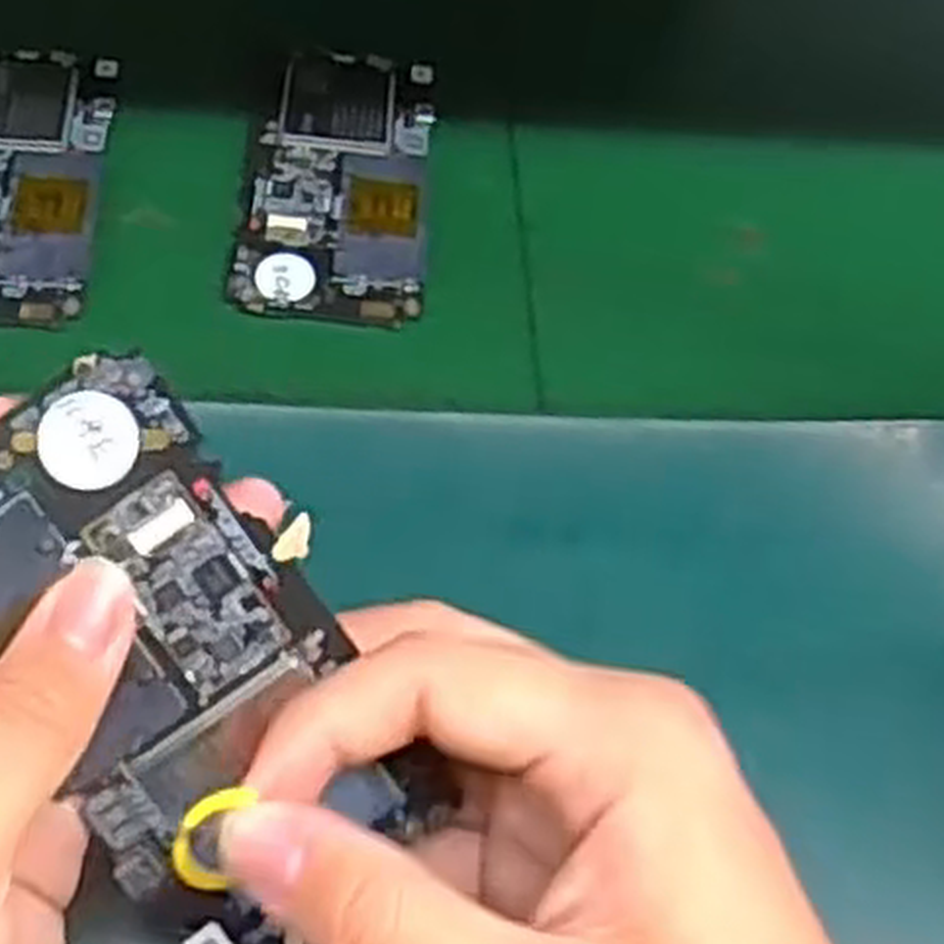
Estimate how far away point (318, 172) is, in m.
0.477
